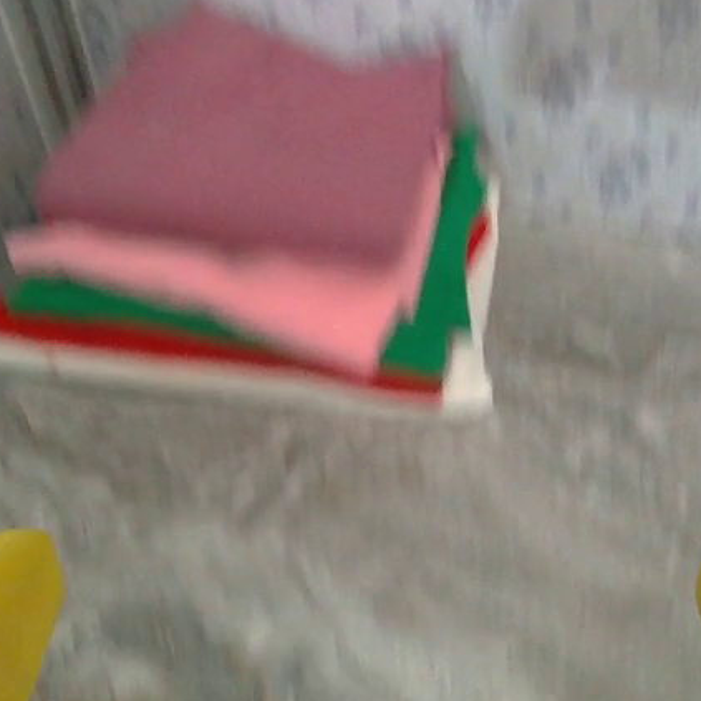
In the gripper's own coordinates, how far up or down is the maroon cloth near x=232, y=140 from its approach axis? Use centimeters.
up: 0.4 centimeters
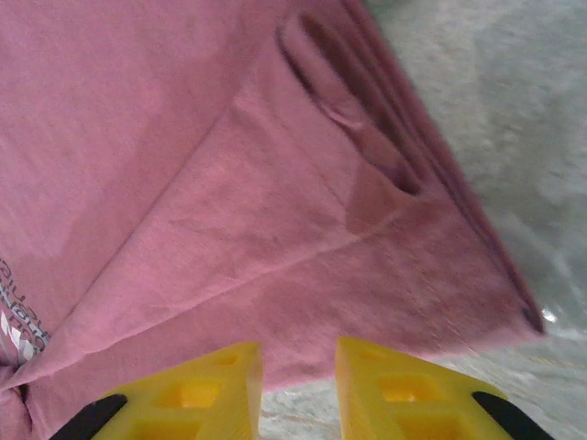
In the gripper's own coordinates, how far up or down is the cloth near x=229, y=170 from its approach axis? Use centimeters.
up: 3.6 centimeters
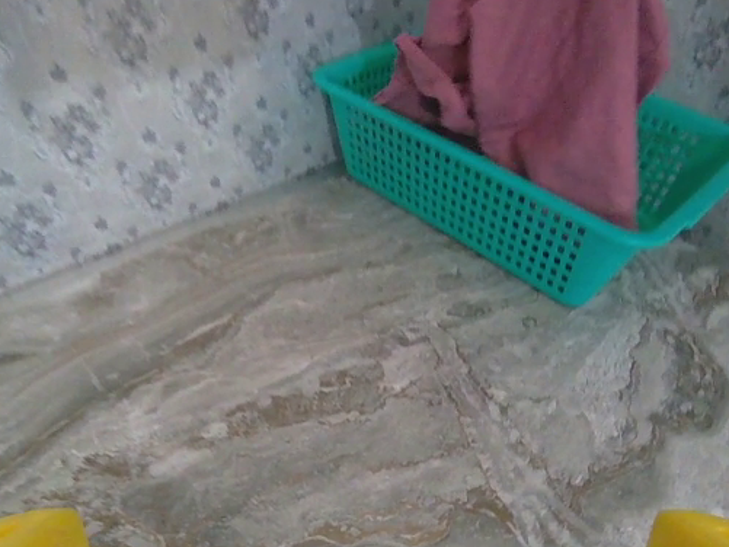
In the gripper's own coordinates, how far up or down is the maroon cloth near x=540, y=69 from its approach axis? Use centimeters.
up: 6.4 centimeters
